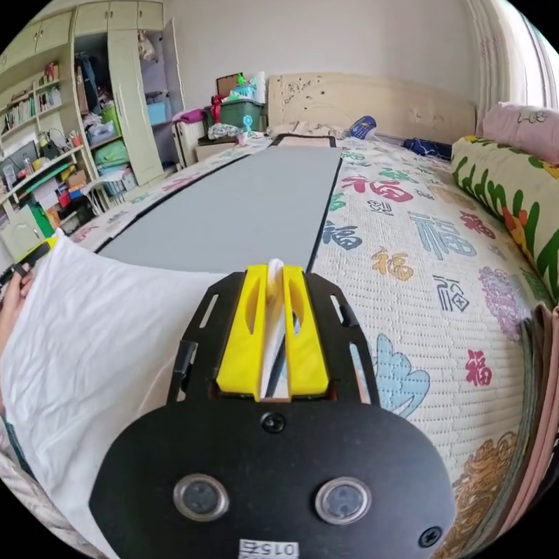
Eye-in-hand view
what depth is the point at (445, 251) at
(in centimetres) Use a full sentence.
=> The estimated depth of the point at (445, 251) from the camera is 39.2 centimetres.
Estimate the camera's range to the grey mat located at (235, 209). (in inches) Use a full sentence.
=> The z-distance from the camera to the grey mat located at (235, 209) is 20.6 inches.
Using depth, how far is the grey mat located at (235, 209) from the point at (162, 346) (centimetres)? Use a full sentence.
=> The estimated distance from the point at (162, 346) to the grey mat located at (235, 209) is 40.3 centimetres.
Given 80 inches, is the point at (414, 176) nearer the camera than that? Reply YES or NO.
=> YES.
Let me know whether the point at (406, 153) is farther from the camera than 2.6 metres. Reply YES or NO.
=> NO.
